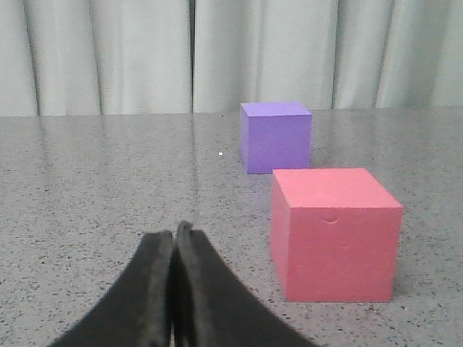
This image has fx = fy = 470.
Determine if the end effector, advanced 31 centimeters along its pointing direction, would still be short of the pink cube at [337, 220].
no

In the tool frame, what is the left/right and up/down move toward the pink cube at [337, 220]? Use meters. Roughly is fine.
0.09 right, then 0.05 down

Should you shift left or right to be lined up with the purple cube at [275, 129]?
right

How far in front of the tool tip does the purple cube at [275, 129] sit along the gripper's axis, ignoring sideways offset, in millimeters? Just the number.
334

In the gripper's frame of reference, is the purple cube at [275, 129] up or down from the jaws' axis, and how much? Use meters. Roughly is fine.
0.06 down

